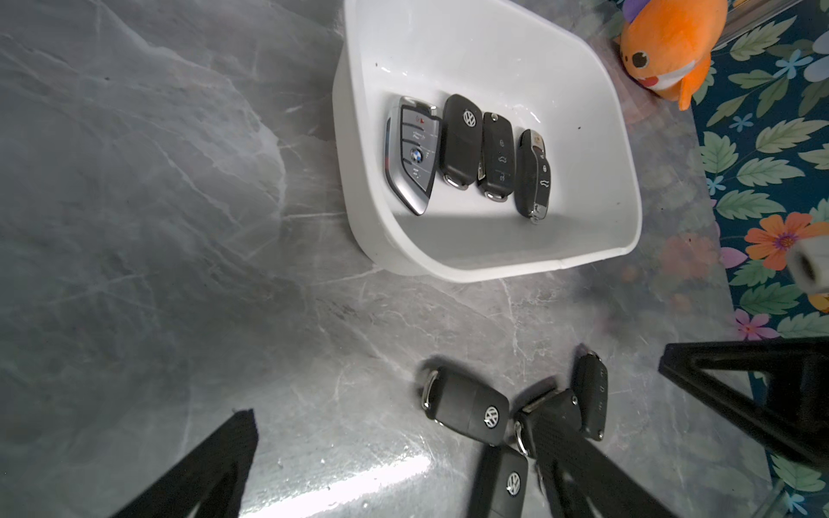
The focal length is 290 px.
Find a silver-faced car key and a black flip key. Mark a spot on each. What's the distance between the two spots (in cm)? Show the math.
Silver-faced car key: at (412, 124), depth ≈ 19.6 cm
Black flip key: at (462, 137), depth ≈ 21.4 cm
Difference across the image ≈ 3.7 cm
Depth difference = 21.4 − 19.6 = 1.8 cm
Distance = √(difference across the image² + depth difference²) = √(3.7² + 1.8²) = 4.1 cm
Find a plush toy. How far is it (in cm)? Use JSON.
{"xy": [672, 31], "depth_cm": 34.4}
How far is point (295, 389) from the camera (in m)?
0.154
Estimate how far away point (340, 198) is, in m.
0.182
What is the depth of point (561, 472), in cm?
8.2
